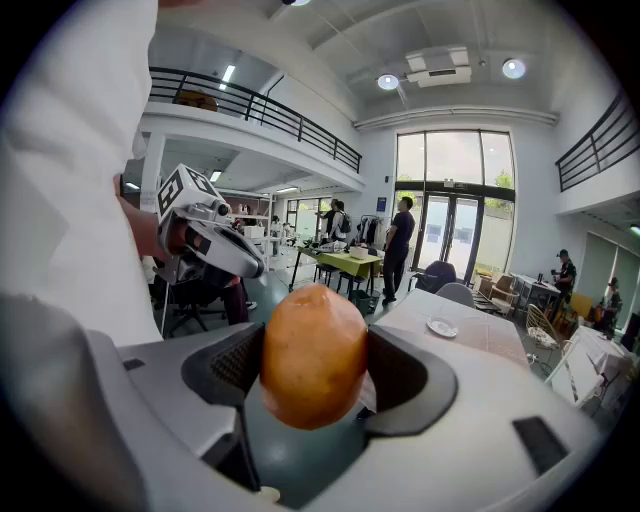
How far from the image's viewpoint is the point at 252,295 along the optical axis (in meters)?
2.15

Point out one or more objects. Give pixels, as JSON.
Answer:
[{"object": "food", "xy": [312, 355]}]

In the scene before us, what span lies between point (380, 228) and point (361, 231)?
61.5 centimetres

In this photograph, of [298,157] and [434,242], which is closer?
[298,157]

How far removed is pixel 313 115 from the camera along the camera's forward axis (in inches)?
121.18

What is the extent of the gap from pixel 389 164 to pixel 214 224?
5.35 metres

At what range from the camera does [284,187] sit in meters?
5.35

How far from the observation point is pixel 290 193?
20.210 feet

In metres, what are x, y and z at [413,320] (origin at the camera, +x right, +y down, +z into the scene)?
(0.433, 0.307, 0.595)

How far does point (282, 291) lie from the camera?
7.972 feet

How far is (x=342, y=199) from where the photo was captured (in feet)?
18.04

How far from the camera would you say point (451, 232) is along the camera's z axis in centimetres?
335.6

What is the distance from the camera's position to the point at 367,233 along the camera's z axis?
4472 mm

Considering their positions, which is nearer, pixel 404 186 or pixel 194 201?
pixel 194 201

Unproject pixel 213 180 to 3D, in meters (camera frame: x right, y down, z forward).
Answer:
(-3.154, -2.188, 3.704)

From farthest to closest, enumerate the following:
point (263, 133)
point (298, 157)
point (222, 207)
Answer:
1. point (298, 157)
2. point (263, 133)
3. point (222, 207)

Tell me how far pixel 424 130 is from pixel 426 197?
2176mm

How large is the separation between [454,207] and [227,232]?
16.477 feet
